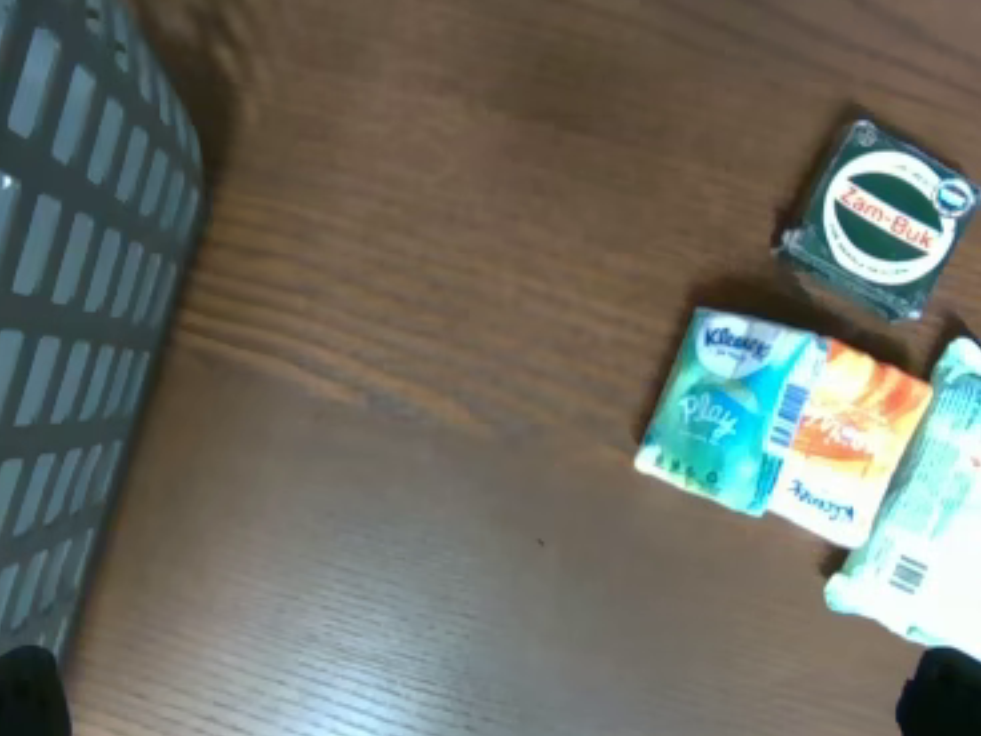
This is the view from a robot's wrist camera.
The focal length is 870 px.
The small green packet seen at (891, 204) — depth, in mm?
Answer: About 358 millimetres.
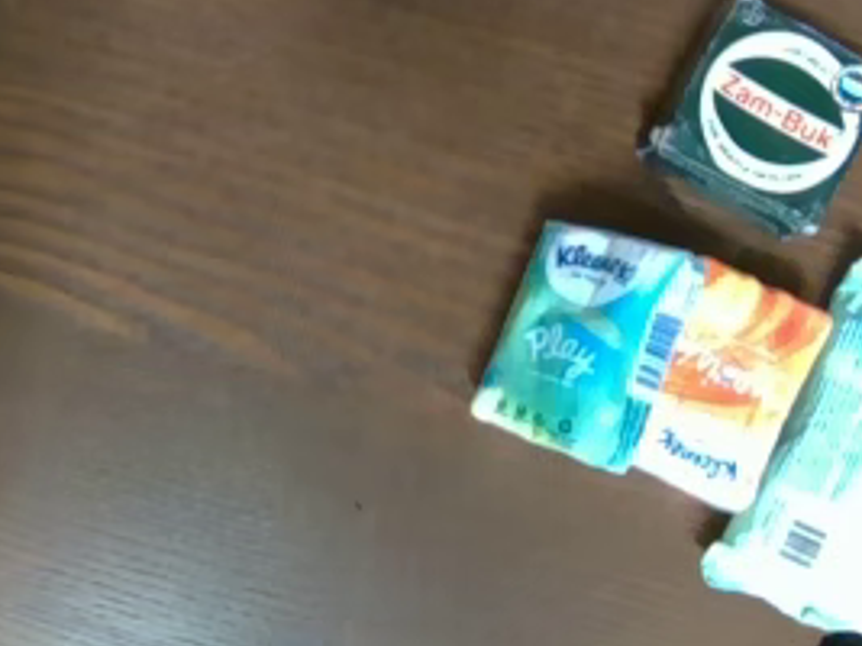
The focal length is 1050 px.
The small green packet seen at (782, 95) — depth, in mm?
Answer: About 358 millimetres.
